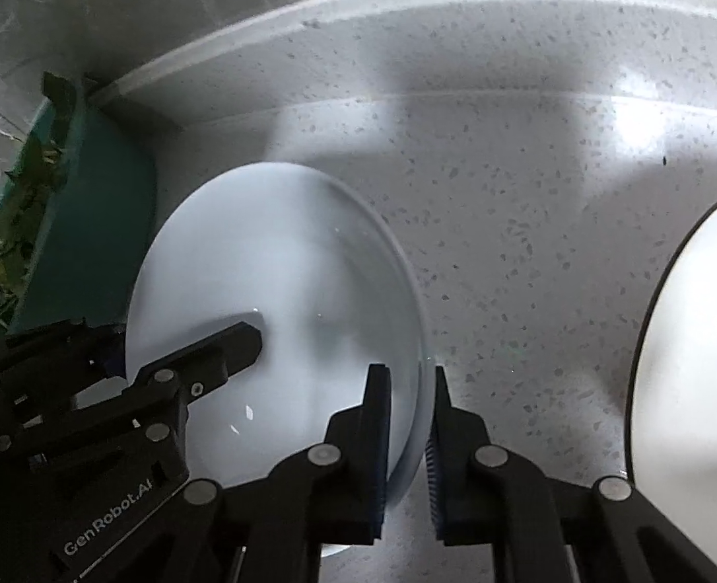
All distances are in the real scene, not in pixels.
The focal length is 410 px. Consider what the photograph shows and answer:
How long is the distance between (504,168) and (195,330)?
143mm

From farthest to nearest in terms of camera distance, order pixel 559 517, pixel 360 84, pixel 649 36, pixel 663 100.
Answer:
pixel 360 84 > pixel 663 100 > pixel 649 36 > pixel 559 517

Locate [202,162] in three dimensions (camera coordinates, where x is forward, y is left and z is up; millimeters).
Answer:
(219, 95, 75)

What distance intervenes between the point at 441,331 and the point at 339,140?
3.88 inches

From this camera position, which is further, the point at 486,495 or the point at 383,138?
the point at 383,138

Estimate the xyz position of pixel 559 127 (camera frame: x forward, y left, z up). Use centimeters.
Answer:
(13.2, -7.7, 6.4)

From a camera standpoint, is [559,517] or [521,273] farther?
[521,273]

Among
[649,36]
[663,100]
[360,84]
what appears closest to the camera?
[649,36]

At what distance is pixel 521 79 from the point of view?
0.432 feet

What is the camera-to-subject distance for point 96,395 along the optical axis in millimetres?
246

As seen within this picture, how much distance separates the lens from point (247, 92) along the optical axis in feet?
0.597

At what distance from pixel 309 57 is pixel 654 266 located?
0.157 m

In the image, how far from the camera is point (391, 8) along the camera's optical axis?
112 millimetres

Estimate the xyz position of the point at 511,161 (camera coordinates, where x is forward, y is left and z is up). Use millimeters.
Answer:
(140, -58, 50)

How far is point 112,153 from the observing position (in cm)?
19.4

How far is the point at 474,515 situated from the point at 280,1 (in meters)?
0.172

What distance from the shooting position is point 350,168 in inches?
6.74

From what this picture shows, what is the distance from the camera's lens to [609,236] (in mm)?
120

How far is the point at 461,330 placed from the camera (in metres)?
0.138

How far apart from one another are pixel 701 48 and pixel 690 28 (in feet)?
0.033

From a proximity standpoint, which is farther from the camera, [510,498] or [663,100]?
[663,100]

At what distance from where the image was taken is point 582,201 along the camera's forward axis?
126mm

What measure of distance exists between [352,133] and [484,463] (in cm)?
15.0
